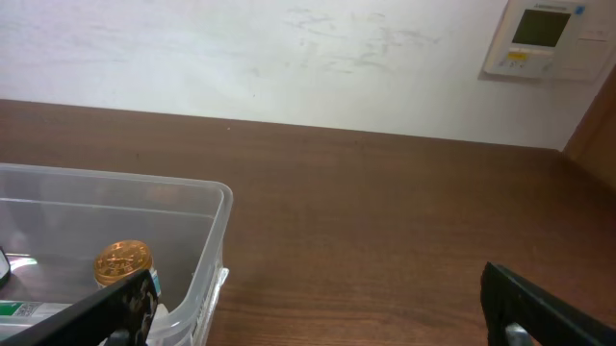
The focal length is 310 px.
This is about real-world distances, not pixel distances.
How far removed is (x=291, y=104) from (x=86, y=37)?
0.375 meters

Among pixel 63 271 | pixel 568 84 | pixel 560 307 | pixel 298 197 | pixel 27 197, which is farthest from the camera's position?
pixel 568 84

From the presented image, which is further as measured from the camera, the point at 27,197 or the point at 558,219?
the point at 558,219

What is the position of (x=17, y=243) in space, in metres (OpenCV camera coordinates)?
(-0.268, 0.067, 0.289)

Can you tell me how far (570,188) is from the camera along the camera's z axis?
521mm

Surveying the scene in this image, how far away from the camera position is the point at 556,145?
649 millimetres

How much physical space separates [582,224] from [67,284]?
628 mm

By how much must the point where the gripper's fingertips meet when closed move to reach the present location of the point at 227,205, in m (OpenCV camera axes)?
(-0.059, -0.009, 0.144)

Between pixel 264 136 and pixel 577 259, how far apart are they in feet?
1.572

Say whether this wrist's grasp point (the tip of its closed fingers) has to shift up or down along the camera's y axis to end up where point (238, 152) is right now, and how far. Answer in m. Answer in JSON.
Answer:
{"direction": "up", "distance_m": 0.067}

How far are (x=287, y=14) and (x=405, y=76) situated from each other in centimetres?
23.9

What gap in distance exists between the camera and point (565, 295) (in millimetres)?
326

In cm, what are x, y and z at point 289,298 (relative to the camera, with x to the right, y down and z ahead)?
(-1.5, 11.8, 28.9)

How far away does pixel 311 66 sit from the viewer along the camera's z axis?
0.566m

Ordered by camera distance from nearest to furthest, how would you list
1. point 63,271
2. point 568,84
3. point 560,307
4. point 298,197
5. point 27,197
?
point 560,307
point 27,197
point 63,271
point 298,197
point 568,84

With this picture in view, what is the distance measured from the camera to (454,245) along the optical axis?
1.225 feet

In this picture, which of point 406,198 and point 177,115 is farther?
point 177,115

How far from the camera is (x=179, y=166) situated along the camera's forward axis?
0.456 m

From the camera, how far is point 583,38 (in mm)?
529

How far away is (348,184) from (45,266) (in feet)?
1.186

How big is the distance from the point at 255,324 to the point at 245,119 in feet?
1.415

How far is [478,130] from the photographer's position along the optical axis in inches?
24.81

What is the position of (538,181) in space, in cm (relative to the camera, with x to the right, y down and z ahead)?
(40.2, 1.6, 53.3)

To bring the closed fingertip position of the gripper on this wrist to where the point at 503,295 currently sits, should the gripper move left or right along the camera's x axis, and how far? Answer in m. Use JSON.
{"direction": "right", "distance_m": 0.051}

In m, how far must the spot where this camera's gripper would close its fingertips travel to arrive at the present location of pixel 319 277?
0.230

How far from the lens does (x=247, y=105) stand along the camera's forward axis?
23.76 inches

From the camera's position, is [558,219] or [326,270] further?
[558,219]
